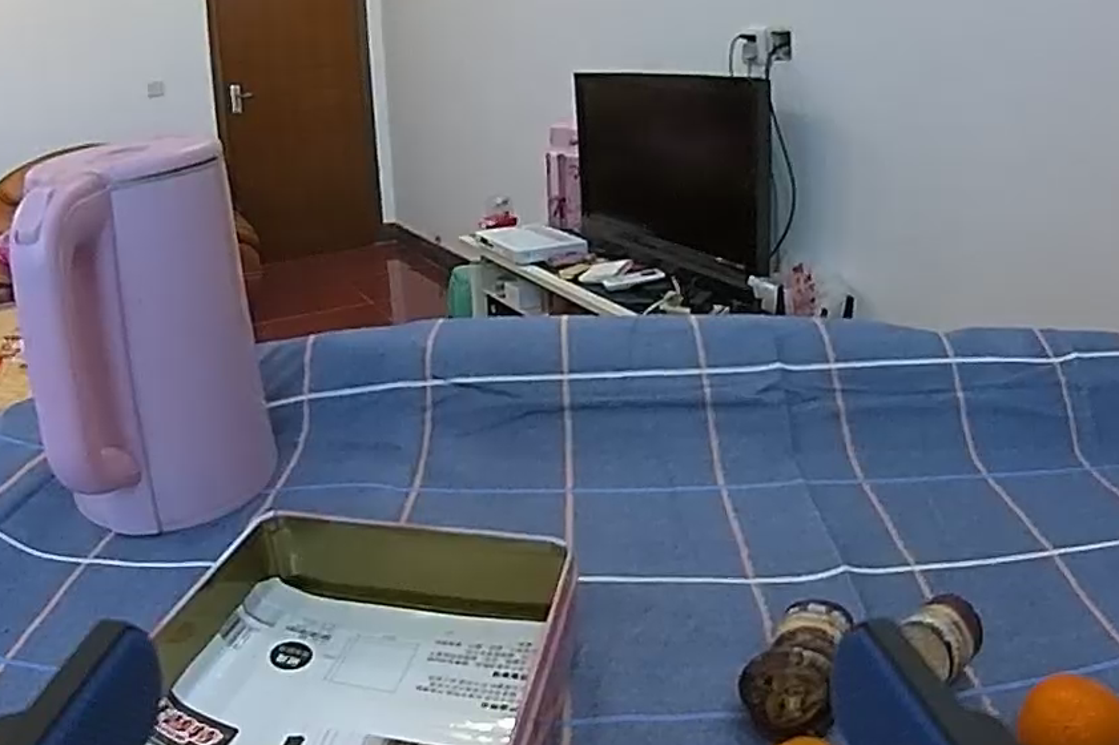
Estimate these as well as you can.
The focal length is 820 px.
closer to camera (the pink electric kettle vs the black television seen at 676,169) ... the pink electric kettle
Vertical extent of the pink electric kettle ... 0.204 m
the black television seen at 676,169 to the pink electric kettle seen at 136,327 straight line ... 1.705 m
